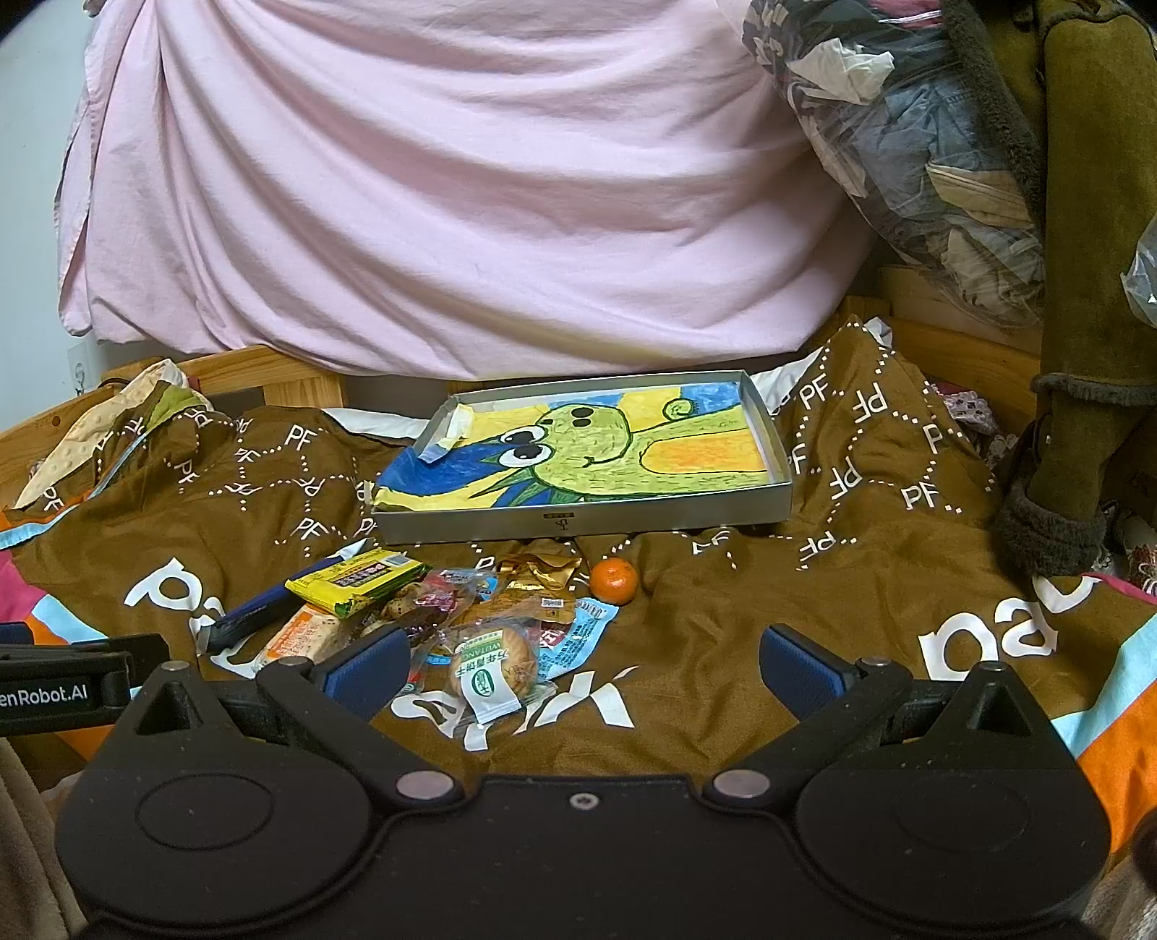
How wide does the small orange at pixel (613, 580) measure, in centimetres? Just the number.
3.4
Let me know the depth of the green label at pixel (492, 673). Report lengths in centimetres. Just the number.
26.5
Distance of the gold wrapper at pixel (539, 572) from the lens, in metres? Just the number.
0.382
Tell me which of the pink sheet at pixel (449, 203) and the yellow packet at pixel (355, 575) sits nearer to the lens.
yellow packet
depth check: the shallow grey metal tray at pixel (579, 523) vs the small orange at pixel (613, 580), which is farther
shallow grey metal tray
